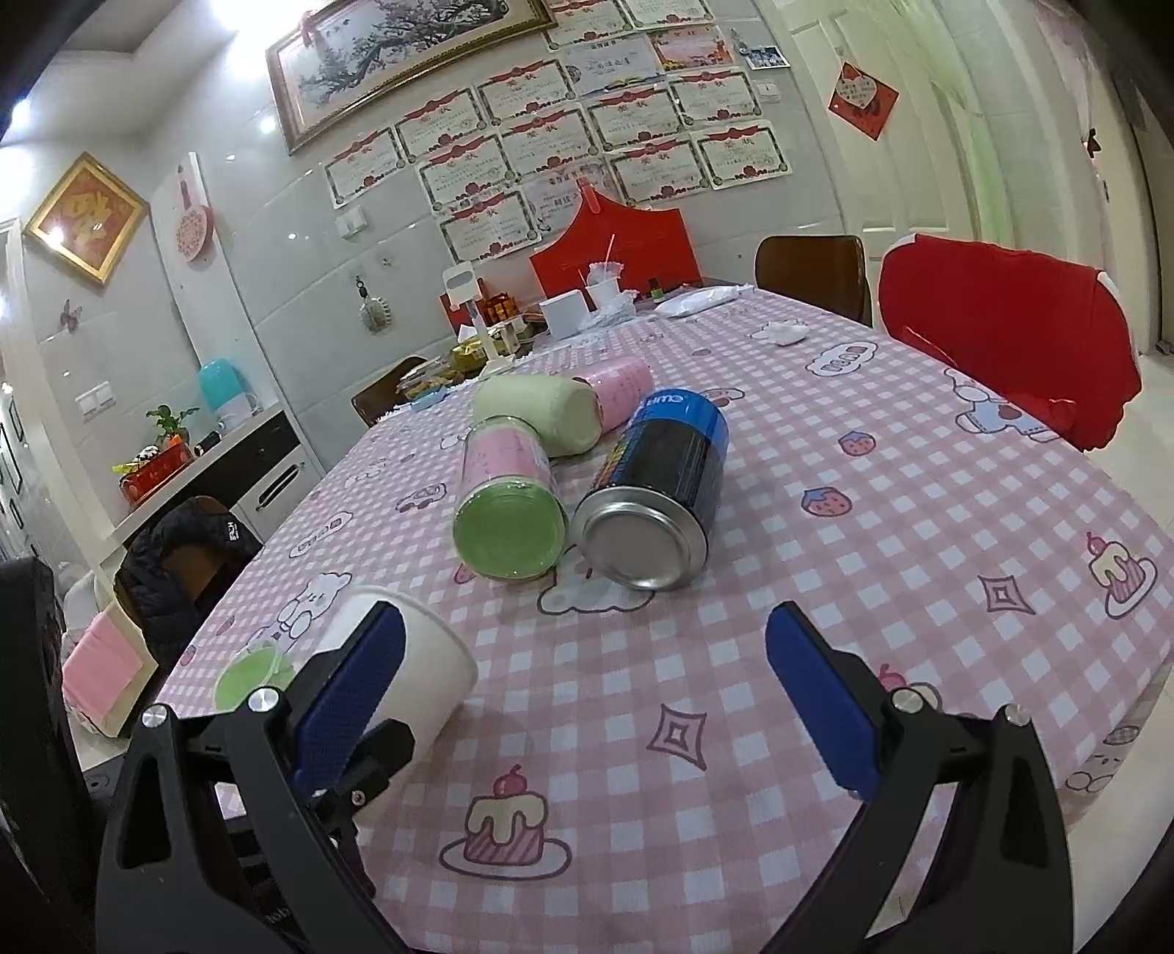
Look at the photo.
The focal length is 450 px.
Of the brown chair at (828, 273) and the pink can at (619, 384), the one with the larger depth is the brown chair.
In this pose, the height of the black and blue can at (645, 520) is 65 mm.
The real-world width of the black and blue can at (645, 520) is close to 58 mm.
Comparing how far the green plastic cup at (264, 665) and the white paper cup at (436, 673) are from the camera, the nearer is the white paper cup.
